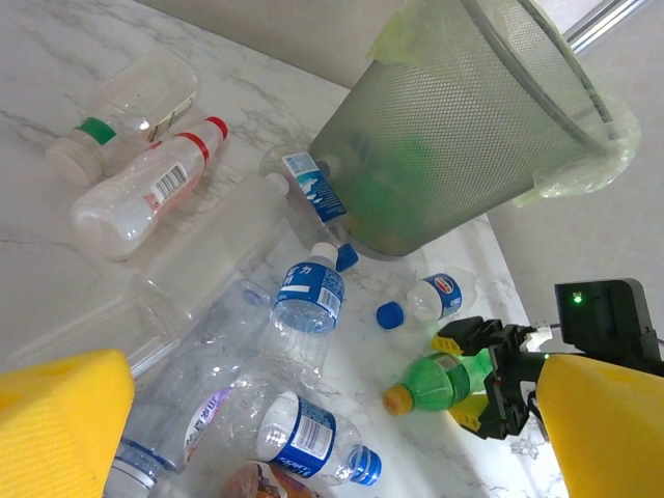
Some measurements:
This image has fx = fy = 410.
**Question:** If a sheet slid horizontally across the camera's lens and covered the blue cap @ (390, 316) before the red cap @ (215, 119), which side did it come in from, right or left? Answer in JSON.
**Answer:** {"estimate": "right"}

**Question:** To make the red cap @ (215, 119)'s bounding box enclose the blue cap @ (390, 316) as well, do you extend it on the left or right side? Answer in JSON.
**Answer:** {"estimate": "right"}

